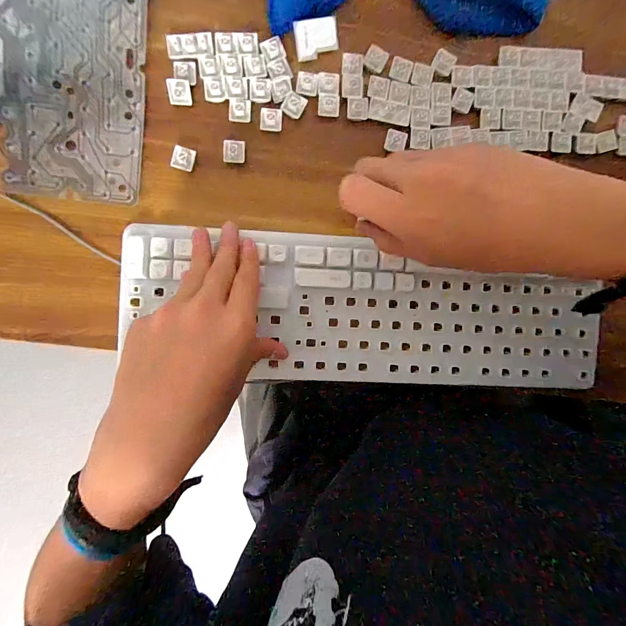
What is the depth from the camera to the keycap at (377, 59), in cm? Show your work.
Edge pixels: (381, 47), (368, 71)
Actual size parallel to the image plane ≈ 2.3 cm
Apparent size = √((381 - 368)² + (71 - 47)²) = 27 px
Focal length ≈ 330 px
Depth = focal length · actual size / apparent size = 330 · 2.3 / 27 = 28.1 cm
